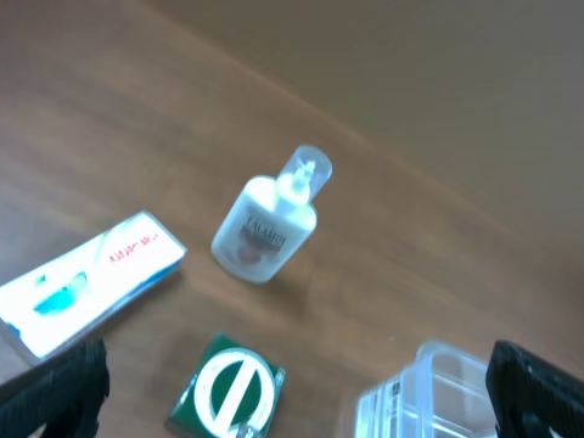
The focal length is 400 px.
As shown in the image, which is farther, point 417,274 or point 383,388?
point 417,274

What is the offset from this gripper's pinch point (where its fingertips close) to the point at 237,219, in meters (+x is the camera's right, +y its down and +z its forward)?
(-0.044, -0.033, 0.218)

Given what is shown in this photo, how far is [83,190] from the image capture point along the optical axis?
1.104 feet

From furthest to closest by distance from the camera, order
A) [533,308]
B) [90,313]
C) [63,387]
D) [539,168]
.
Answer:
[539,168] → [533,308] → [90,313] → [63,387]

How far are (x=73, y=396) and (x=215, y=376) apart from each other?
197 millimetres

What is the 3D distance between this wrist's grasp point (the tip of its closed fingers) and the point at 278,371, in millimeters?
208

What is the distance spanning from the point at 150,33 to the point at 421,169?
1.472ft

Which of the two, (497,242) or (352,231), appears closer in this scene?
(352,231)

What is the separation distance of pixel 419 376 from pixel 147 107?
376 millimetres

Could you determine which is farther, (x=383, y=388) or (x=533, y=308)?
(x=533, y=308)

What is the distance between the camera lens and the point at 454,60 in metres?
0.517

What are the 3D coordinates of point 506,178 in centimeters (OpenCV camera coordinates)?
(34.4, -6.5, 62.1)

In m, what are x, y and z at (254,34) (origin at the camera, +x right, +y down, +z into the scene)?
(-0.052, -0.259, 0.554)

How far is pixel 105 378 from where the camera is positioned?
96 millimetres

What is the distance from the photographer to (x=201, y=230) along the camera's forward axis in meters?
0.368

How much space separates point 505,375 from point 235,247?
262 millimetres

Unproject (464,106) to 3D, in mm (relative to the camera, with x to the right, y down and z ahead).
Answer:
(246, -161, 557)

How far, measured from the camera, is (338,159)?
547 mm

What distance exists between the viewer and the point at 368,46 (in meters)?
0.531

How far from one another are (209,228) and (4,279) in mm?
161

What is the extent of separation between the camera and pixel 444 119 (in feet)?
1.893

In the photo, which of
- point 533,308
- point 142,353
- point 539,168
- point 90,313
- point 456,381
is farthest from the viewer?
point 539,168

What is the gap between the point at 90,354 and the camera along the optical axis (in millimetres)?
89

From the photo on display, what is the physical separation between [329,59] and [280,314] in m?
0.376

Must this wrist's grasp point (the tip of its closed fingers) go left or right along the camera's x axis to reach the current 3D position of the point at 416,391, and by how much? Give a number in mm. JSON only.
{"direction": "right", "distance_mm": 81}

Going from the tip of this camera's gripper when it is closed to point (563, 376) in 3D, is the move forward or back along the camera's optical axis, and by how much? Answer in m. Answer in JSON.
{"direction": "back", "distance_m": 0.024}

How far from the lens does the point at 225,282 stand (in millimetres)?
345
